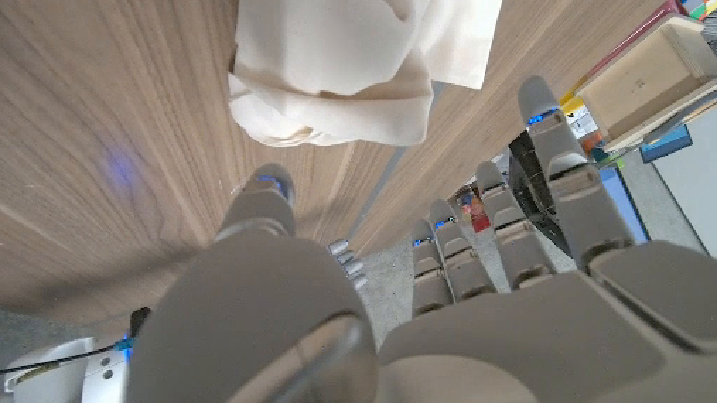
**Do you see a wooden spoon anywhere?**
no

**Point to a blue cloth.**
I can't find the blue cloth in this picture.

**Find the depth of the cloth at (364, 44). Roughly is fine.**
16 cm

